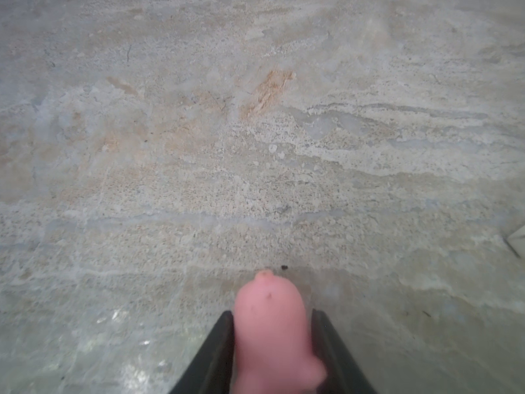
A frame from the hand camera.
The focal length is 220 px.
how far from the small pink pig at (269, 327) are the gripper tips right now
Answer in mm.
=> 18 millimetres
